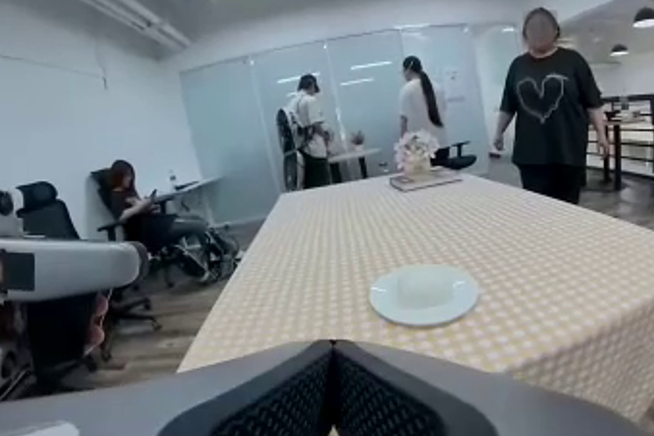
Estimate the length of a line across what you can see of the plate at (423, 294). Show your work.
Real span: about 15.5 cm
Edges: (369, 296), (479, 296)
Span in the image = 479 - 369 = 110 px
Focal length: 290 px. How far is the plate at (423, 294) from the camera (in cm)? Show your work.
Distance from the camera = focal length * real span / span in the image = 290 * 15.5 / 110 = 40.9 cm
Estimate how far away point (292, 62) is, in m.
3.805
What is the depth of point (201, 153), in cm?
393.6
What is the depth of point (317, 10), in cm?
371.1
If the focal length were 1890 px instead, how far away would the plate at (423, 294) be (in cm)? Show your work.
Distance from the camera = focal length * real span / span in the image = 1890 * 15.5 / 110 = 266.3 cm
